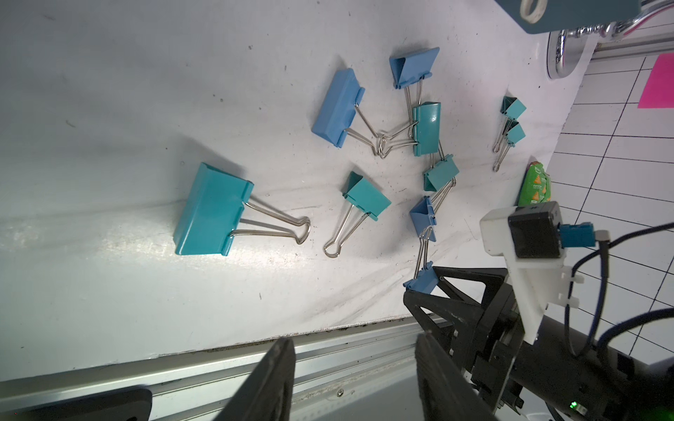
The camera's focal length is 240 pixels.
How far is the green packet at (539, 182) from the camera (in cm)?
53.1
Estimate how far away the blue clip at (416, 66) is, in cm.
22.3
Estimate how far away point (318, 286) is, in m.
0.24
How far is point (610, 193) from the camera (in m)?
0.60
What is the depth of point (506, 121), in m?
0.40
